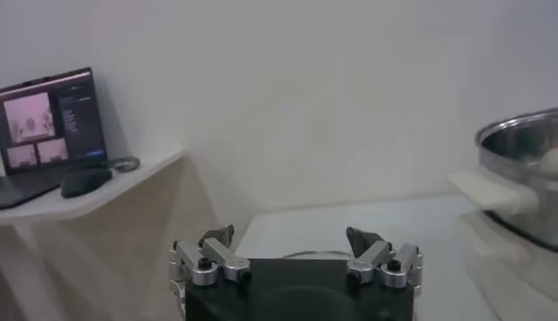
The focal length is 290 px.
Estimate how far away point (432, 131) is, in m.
0.644
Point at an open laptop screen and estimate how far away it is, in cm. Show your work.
Location: (54, 122)
Edges: (41, 79), (55, 164)
Size in pixels = √((55 − 41)² + (164 − 79)²) = 86 px
Actual size ≈ 23.1 cm
Distance from the camera = focal length × actual size / size in pixels = 290 × 23.1 / 86 = 77.9 cm
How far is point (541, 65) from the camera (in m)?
0.564
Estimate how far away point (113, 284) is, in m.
0.968
